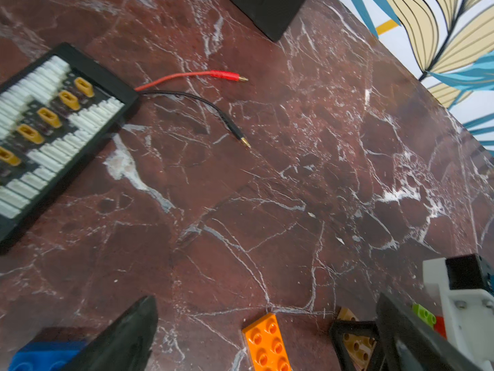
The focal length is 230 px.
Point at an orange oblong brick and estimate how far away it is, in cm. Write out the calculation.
Position in the image: (272, 357)
Opposite edges: (250, 355), (284, 345)
Size in pixels = sqrt((284 - 250)**2 + (355 - 345)**2) = 35 px
True size ~ 3.1 cm
Distance from the camera = focal length * true size / size in pixels = 230 * 3.1 / 35 = 20.4 cm
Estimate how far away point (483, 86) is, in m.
0.493
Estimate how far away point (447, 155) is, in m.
0.474
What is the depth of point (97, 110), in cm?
18.0
